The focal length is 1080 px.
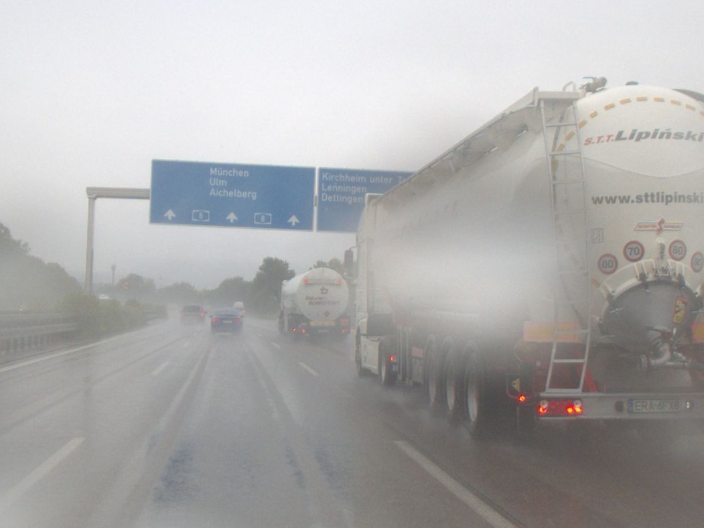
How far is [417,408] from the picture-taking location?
33.5 feet

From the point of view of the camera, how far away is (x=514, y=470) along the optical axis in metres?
9.90

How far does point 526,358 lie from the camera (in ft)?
33.5

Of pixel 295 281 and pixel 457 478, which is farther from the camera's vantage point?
pixel 295 281

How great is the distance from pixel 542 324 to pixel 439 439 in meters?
1.41

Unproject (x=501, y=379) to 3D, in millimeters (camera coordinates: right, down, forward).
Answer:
(1393, 1034, 10253)

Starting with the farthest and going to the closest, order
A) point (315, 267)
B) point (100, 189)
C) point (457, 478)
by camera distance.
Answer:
1. point (100, 189)
2. point (315, 267)
3. point (457, 478)

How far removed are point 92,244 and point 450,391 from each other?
56.6 meters

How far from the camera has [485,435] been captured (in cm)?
1011

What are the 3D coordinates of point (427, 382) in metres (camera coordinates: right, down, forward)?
(0.71, 1.07, 10.29)

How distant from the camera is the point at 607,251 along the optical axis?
32.9ft

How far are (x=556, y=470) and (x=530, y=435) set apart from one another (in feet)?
1.23

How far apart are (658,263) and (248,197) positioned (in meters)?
56.6

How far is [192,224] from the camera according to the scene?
6524 centimetres

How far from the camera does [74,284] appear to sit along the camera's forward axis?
63.9m

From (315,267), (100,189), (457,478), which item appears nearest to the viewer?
(457,478)

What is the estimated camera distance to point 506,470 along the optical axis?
9.91 meters

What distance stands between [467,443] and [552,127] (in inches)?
115

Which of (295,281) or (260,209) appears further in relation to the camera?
(260,209)

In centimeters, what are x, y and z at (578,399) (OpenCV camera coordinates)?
(205, 117, 999)

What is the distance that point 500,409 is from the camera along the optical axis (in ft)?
33.4

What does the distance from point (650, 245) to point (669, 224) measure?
0.24 metres

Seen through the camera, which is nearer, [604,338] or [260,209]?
[604,338]
